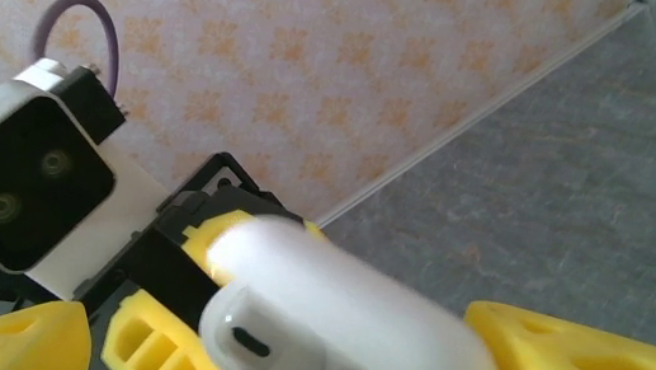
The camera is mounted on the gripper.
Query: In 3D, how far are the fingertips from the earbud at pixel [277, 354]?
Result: approximately 5 mm
